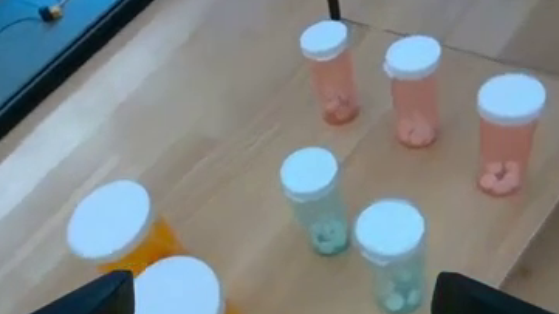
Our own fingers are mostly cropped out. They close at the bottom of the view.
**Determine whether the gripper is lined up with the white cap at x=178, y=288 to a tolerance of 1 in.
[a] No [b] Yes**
[a]

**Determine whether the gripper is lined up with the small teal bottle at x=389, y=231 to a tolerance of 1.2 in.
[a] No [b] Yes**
[a]

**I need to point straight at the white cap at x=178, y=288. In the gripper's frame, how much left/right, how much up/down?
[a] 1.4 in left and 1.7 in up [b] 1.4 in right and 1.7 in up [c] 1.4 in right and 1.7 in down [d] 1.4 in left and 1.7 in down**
[d]

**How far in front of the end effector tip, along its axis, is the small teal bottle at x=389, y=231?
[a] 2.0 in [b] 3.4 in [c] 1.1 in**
[b]

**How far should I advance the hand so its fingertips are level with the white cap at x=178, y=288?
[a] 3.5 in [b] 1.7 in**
[a]

